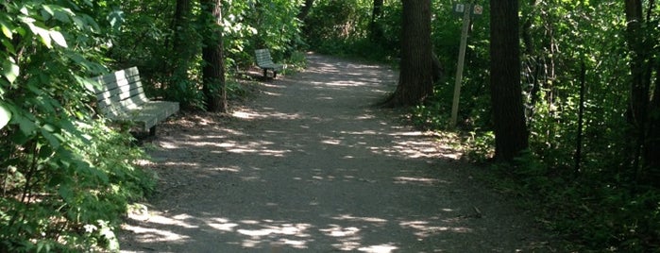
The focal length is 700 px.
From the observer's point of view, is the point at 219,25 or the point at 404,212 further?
the point at 219,25

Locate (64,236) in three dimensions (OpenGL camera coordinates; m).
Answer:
(-1.88, -0.78, -4.93)

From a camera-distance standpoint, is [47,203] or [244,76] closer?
[47,203]

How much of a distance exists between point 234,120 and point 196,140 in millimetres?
2379

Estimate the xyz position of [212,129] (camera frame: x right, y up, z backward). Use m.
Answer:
(-1.95, -0.06, -11.62)

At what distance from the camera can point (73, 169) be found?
424 cm

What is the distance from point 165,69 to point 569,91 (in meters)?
6.80

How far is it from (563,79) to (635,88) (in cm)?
296

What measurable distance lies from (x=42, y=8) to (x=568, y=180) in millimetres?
6842

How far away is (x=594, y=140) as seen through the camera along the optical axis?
9.12 meters

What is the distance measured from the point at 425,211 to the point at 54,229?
3.76 metres

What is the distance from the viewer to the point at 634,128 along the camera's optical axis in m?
8.00

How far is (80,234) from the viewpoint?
17.5 ft

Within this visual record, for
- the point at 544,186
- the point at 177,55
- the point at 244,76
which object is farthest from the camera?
the point at 244,76

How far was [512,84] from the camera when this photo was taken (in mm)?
9422

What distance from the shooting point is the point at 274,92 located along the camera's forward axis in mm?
18281

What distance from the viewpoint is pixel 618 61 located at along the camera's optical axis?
28.3 feet

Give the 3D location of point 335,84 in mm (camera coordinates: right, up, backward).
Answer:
(177, 1311, -21734)

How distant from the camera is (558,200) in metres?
7.79

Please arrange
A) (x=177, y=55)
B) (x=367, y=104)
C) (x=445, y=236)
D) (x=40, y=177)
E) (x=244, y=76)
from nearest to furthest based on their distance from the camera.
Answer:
(x=40, y=177)
(x=445, y=236)
(x=177, y=55)
(x=367, y=104)
(x=244, y=76)

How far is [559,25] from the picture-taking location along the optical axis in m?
11.3

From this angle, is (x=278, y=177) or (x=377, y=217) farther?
(x=278, y=177)

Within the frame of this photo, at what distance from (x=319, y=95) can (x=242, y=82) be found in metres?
2.19
